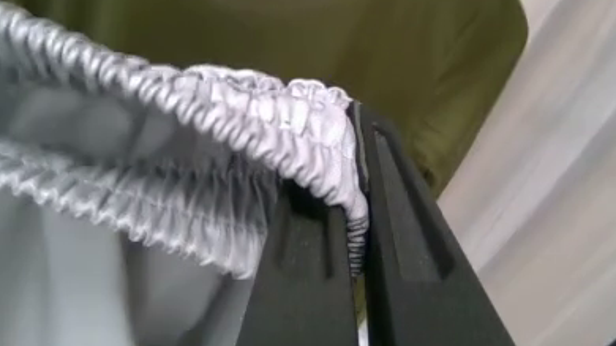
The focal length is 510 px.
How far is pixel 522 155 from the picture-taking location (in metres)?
0.975

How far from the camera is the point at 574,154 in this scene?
37.15 inches

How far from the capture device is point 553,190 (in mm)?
986

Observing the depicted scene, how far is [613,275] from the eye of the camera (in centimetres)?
101.2

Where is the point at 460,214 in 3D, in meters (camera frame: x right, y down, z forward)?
(0.311, 0.083, 1.066)

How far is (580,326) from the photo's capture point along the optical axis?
1.080 metres

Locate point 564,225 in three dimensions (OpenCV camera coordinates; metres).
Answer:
(0.495, 0.100, 1.008)

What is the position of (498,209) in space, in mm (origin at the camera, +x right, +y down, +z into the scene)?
(377, 71, 1033)

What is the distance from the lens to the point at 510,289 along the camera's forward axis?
1.105 meters

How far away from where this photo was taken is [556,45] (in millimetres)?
874

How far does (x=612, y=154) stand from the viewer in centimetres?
92.2

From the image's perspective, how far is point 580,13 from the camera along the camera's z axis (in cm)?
84.2

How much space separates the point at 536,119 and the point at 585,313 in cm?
42.6
